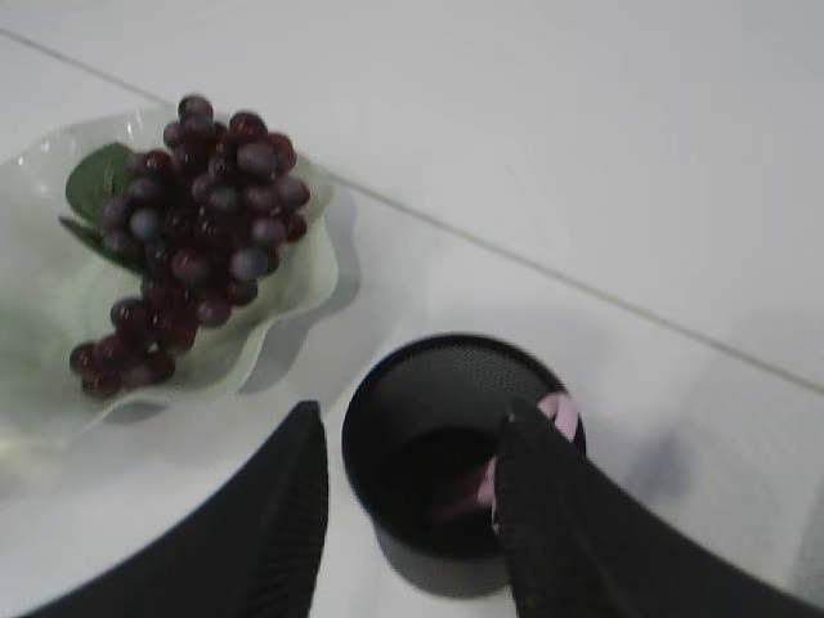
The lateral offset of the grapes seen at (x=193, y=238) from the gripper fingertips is one hundred millimetres left.
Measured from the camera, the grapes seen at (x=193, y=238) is three hundred five millimetres away.
